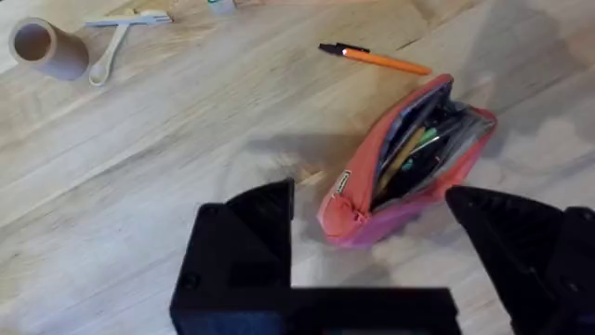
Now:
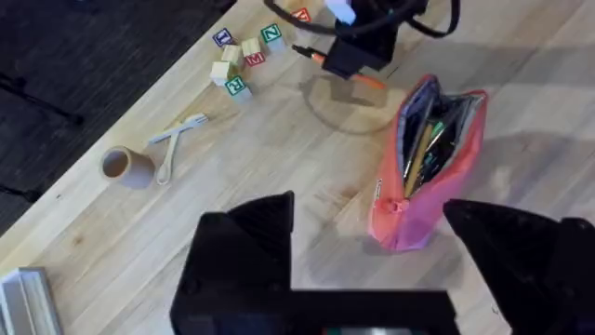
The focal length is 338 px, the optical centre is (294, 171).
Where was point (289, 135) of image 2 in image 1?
[265, 78]
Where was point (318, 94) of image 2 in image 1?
[315, 39]
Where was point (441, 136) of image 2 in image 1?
[429, 144]
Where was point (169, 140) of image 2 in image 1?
[114, 30]
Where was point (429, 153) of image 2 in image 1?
[411, 158]
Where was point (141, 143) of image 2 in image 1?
[74, 21]
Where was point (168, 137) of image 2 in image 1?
[114, 26]
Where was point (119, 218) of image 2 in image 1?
[32, 108]
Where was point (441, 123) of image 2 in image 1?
[435, 129]
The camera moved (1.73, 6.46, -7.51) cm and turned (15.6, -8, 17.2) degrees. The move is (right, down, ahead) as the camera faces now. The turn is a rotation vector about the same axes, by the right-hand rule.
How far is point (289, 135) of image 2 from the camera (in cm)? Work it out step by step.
Match in image 1: (265, 78)
Lens distortion: small
Without the rotation = (265, 78) rotated by (-15.6, 8, -17.2) degrees = (300, 177)
Parallax in y = 177 - 135 = 42 px
Pixels from centre = 177 - 171 = 6 px
Depth = (focal length × move down - pixels from centre × move ahead) / parallax = (338 × 6.46 - 6 × (-7.51)) / 42 = (2183.48 - (-45.06)) / 42 = 2228.54 / 42 = 53.1 cm
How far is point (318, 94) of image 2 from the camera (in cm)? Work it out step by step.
Match in image 1: (315, 39)
Lens distortion: small
Without the rotation = (315, 39) rotated by (-15.6, 8, -17.2) degrees = (335, 128)
Parallax in y = 128 - 94 = 34 px
Pixels from centre = 128 - 171 = -43 px
Depth = (focal length × move down - pixels from centre × move ahead) / parallax = (338 × 6.46 - (-43) × (-7.51)) / 34 = (2183.48 - 322.93) / 34 = 1860.55 / 34 = 54.7 cm
